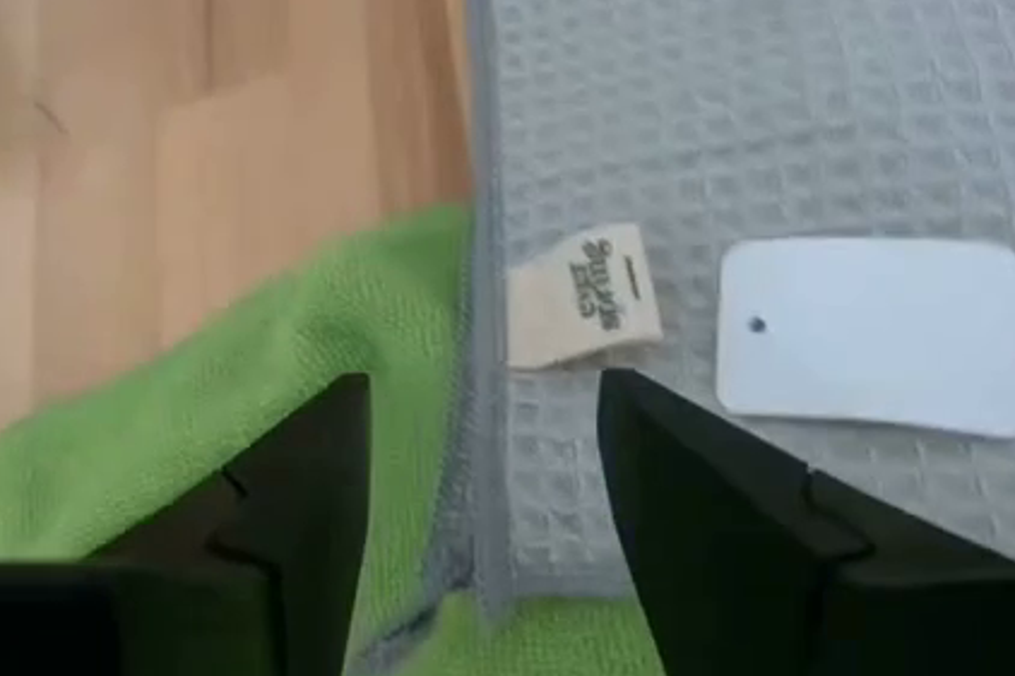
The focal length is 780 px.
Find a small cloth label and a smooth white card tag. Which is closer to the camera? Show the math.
Small cloth label: at (583, 294), depth ~ 17.6 cm
Smooth white card tag: at (876, 335), depth ~ 15.4 cm
Compare the depths: 15.4 < 17.6
Answer: smooth white card tag
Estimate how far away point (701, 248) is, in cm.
16.9
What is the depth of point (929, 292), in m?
0.152
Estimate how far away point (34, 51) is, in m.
0.259
